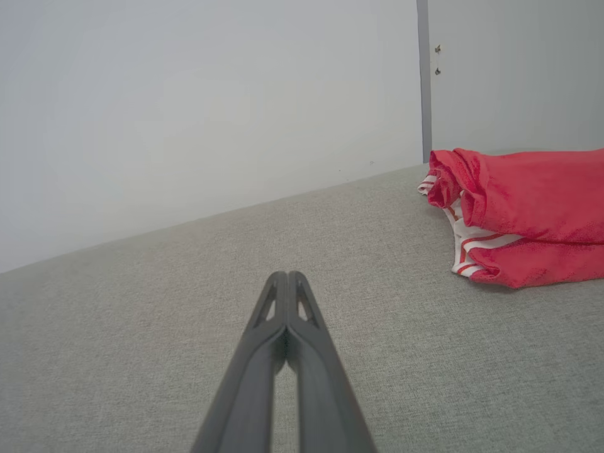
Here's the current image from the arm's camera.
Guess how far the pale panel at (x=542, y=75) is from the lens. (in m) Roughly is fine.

0.61

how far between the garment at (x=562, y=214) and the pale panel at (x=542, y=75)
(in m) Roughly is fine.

0.54

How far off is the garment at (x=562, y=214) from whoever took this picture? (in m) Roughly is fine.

0.24

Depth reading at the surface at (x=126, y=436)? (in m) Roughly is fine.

0.20

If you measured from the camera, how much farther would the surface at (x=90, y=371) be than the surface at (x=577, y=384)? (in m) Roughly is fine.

0.08

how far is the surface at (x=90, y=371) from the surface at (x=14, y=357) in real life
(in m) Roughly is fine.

0.12

